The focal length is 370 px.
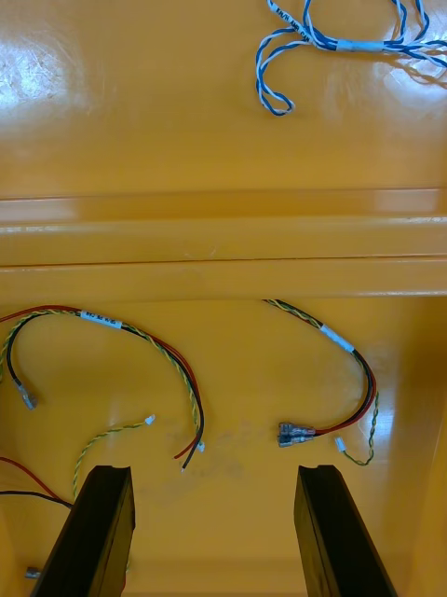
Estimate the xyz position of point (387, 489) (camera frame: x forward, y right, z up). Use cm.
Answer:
(25.1, 11.9, -13.2)

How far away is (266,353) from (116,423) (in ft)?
0.347

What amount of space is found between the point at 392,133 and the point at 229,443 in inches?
7.86

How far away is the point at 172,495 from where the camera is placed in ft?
0.832

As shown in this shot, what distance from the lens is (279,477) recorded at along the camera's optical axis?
0.247 metres

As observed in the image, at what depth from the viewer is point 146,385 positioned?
0.224 metres

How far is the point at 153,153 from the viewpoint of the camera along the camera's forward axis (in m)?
0.180

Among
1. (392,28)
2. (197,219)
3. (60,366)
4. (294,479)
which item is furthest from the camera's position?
(294,479)

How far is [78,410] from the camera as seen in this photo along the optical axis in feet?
0.756

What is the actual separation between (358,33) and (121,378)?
214mm

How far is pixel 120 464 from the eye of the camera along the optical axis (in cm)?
24.5

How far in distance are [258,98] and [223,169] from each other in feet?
0.117

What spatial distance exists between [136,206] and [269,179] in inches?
2.67

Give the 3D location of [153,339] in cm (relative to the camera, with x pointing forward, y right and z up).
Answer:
(21.1, -3.6, -2.3)

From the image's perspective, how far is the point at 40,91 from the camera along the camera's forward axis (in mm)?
171

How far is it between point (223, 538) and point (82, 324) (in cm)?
19.0

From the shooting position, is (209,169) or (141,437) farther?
(141,437)

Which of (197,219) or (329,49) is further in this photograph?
(329,49)

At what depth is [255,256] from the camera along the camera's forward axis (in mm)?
132

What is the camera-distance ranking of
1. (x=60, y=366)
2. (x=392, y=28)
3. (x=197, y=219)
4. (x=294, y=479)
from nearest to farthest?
(x=197, y=219)
(x=392, y=28)
(x=60, y=366)
(x=294, y=479)

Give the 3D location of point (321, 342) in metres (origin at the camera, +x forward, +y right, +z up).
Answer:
(0.214, 0.062, -0.026)

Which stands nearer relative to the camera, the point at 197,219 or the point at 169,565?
the point at 197,219

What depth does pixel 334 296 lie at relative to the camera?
0.447ft
